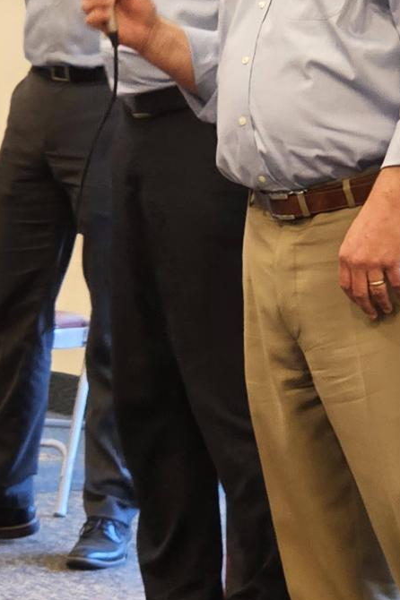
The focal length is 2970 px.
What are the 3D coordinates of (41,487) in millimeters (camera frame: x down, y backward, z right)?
(520, -8233, -438)

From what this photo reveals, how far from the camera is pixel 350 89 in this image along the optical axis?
3.89 m

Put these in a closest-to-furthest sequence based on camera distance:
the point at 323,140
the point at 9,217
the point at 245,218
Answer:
the point at 323,140, the point at 245,218, the point at 9,217

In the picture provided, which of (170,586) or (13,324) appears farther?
(13,324)

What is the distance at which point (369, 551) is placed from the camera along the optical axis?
166 inches

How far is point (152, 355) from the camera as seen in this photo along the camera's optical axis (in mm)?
4960

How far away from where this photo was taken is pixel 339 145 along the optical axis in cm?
388

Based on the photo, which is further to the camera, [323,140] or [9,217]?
[9,217]

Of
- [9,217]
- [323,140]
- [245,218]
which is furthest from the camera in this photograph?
[9,217]

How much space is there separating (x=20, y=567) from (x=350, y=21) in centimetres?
294

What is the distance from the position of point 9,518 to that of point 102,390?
0.40 m

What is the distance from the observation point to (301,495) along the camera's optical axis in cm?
419

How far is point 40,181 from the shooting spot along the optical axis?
6.73m

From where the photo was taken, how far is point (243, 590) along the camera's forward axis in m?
4.78

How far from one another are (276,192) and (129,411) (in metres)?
1.08

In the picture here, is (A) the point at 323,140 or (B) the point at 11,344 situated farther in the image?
(B) the point at 11,344

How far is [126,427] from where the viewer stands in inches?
200

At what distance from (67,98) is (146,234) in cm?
185

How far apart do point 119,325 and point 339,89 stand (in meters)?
1.21

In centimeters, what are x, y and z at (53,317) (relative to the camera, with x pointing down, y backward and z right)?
(4, -691, -34)

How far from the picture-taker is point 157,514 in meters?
5.09

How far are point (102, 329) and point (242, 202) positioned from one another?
2.19m

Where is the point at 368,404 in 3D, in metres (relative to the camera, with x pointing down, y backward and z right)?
(0.14, -3.88, 0.22)
